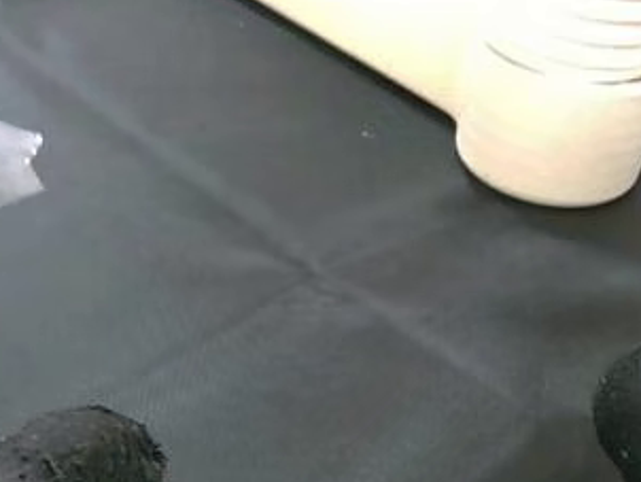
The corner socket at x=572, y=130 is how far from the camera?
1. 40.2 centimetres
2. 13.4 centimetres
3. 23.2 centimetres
3.

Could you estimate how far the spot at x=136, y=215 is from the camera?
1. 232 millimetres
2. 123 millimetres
1.

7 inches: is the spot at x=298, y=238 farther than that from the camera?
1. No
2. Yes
2.

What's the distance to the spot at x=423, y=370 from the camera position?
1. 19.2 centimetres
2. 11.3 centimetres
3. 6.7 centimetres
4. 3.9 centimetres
1.

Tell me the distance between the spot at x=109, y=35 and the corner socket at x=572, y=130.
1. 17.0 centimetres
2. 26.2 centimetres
1.

